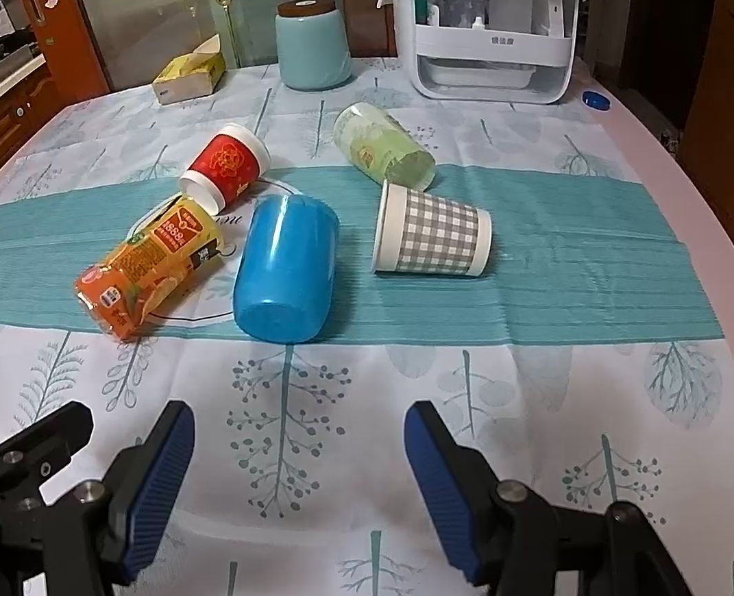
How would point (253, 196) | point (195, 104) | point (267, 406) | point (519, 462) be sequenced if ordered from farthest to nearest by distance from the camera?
1. point (195, 104)
2. point (253, 196)
3. point (267, 406)
4. point (519, 462)

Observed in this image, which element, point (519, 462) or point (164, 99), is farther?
point (164, 99)

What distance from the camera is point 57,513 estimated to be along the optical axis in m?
0.060

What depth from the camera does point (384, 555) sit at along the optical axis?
0.681ft

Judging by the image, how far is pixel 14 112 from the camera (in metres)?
1.110

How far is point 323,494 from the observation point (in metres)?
0.232

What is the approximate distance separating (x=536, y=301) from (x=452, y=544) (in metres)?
0.273

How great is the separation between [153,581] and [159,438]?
183 millimetres

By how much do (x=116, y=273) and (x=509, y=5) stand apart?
0.574m

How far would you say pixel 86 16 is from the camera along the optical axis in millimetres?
563

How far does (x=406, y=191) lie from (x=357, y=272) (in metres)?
0.079

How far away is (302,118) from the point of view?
0.519 m

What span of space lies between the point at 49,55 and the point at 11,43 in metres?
1.210

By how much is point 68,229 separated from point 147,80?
1.680ft

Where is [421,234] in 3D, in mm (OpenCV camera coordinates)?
(40, -45, 296)

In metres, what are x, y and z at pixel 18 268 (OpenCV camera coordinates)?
(-0.399, -0.035, 0.360)

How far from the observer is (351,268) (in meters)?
0.346

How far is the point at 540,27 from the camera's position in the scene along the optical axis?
465 mm

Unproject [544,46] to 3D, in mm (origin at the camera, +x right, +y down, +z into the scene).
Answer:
(256, -335, 461)

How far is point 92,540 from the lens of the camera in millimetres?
58

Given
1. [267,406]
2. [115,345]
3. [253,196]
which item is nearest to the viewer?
[267,406]

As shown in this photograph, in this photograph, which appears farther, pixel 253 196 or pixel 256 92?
pixel 256 92

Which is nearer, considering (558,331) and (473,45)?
(558,331)
